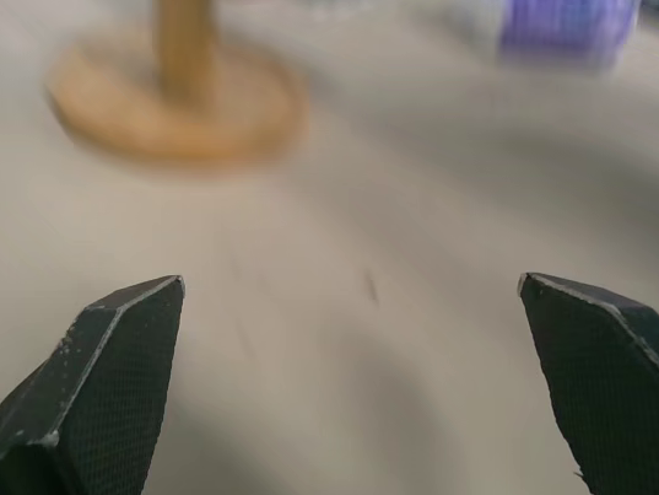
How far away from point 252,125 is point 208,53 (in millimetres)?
40

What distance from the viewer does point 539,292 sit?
94 mm

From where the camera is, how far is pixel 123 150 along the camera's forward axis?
0.716ft

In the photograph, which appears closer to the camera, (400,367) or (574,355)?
(574,355)

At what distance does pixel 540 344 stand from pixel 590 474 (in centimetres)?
2.5

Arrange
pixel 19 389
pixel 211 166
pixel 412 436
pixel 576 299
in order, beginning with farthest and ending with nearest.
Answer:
pixel 211 166 → pixel 412 436 → pixel 576 299 → pixel 19 389

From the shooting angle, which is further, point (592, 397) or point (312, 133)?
point (312, 133)

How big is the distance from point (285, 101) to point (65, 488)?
23.5 cm

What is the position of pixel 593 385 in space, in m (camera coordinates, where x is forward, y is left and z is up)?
(0.077, -0.042, -0.022)

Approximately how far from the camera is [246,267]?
178 mm

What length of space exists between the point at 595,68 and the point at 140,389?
15.60 inches

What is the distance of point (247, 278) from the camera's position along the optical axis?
173mm

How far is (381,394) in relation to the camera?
144 millimetres

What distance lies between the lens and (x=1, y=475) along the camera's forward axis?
0.166ft

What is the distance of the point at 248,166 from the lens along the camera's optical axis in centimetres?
22.9

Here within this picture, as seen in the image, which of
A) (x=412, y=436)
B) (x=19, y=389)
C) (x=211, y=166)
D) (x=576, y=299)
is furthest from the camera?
(x=211, y=166)

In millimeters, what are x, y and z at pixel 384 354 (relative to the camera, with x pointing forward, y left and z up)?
(155, -18, -34)

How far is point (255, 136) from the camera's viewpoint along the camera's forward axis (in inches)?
9.19

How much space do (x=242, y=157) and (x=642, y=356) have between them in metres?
0.193

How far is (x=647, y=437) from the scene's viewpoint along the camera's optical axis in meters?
0.065

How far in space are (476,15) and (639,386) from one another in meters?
0.373

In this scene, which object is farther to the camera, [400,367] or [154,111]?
[154,111]

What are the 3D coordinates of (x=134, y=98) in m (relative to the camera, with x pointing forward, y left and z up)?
(0.235, 0.096, 0.073)
